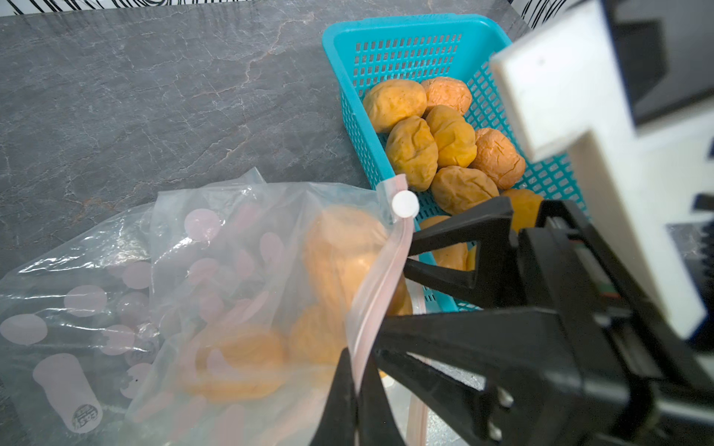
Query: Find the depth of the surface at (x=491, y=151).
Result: 0.331 metres, roughly.
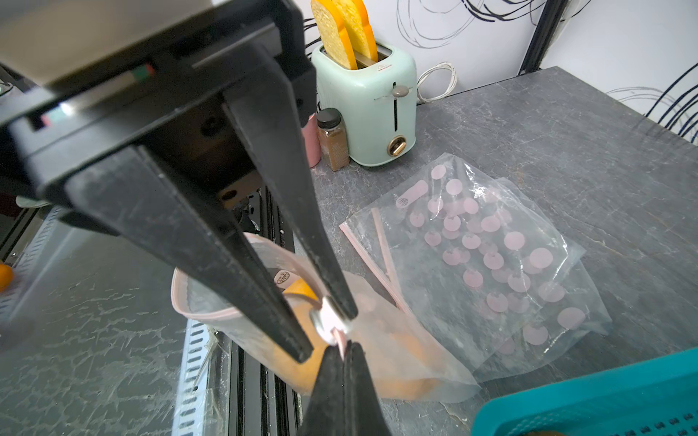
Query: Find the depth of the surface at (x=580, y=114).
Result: 0.491 metres, roughly.
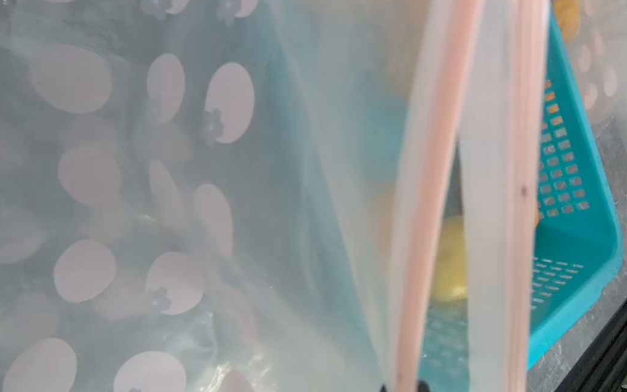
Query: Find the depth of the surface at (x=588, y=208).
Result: 0.311 metres, roughly.
